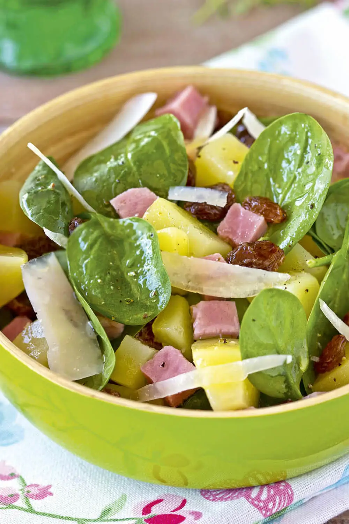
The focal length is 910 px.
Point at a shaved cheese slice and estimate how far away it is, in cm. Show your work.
Pixel: (210, 377)
Edge pixels: (136, 394), (291, 357)
Span in pixels = √((291 − 136)² + (394 − 357)²) = 159 px
Real span ≈ 4.9 cm
Depth = focal length × real span / span in pixels = 910 × 4.9 / 159 = 28.0 cm
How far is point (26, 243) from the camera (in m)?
0.34
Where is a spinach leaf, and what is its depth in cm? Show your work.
Pixel: (289, 174)
Edge pixels: (284, 250), (293, 113)
Span in pixels = √((293 − 284)² + (250 − 113)²) = 137 px
Real span ≈ 5.0 cm
Depth = focal length × real span / span in pixels = 910 × 5.0 / 137 = 33.2 cm
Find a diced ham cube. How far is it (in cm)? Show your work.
Pixel: (168, 370)
Edge pixels: (160, 349), (182, 403)
Span in pixels = √((182 − 160)² + (403 − 349)²) = 58 px
Real span ≈ 1.9 cm
Depth = focal length × real span / span in pixels = 910 × 1.9 / 58 = 29.8 cm
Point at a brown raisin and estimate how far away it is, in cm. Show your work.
Pixel: (257, 255)
Edge pixels: (227, 254), (284, 256)
Span in pixels = √((284 − 227)² + (256 − 254)²) = 57 px
Real span ≈ 1.9 cm
Depth = focal length × real span / span in pixels = 910 × 1.9 / 57 = 30.3 cm
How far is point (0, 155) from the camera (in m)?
0.34
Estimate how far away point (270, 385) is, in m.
0.28
